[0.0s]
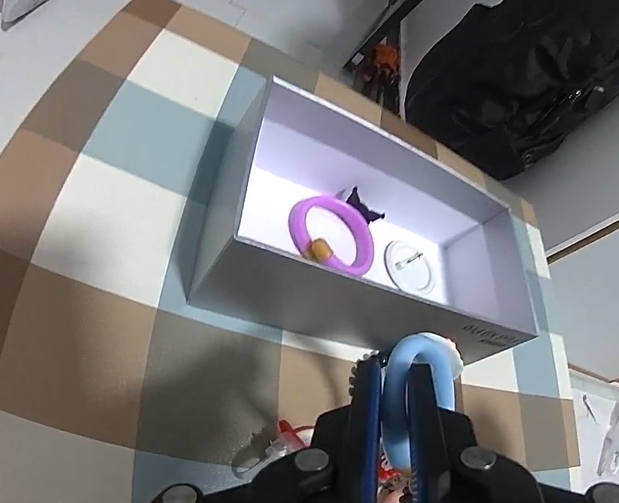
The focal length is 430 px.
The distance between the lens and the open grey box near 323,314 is 0.193 meters.
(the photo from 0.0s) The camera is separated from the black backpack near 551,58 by 0.424 meters.
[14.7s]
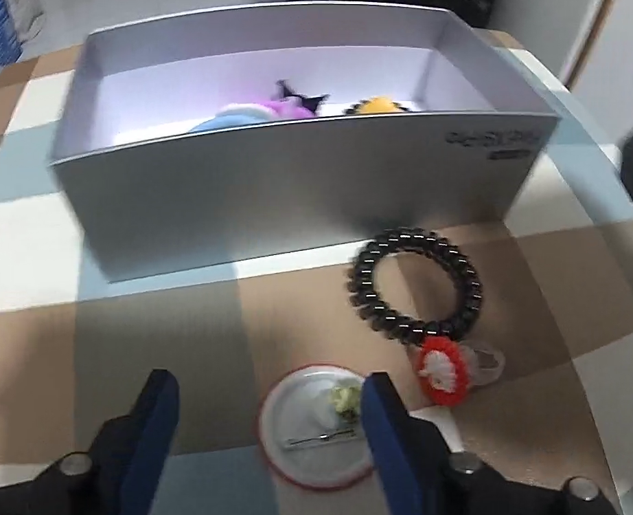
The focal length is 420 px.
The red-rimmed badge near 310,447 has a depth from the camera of 0.122 meters.
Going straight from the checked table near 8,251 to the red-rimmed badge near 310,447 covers 0.150 meters.
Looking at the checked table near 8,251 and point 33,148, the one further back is point 33,148.
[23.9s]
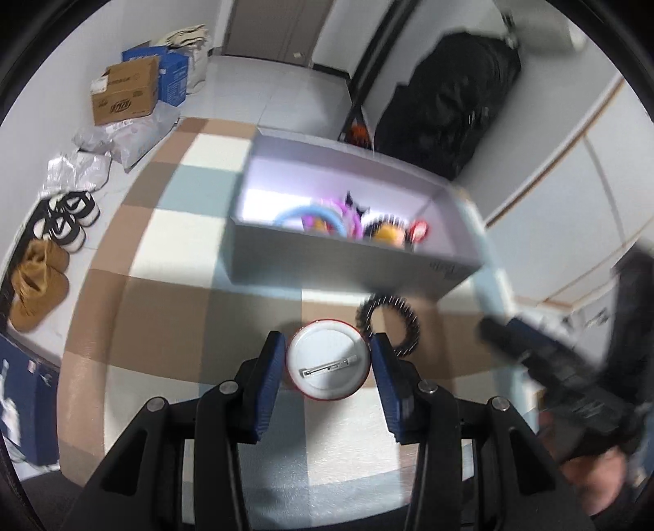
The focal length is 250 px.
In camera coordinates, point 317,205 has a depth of 0.195 meters.
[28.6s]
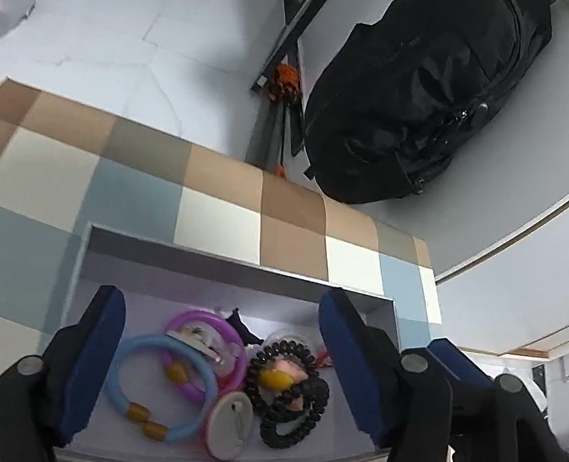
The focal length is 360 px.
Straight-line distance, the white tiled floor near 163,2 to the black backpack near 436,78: 1.175 meters.
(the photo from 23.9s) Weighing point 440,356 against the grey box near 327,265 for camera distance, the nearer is the grey box near 327,265.
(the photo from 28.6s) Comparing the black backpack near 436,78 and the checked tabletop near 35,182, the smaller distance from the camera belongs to the checked tabletop.
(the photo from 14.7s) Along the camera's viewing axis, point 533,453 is 0.127 meters out.
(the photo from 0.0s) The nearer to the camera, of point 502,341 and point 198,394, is point 198,394.
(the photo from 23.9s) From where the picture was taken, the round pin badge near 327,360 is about 0.118 meters away.
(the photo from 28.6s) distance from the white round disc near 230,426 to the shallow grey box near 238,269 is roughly 0.089 meters
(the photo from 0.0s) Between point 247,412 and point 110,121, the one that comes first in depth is point 247,412.
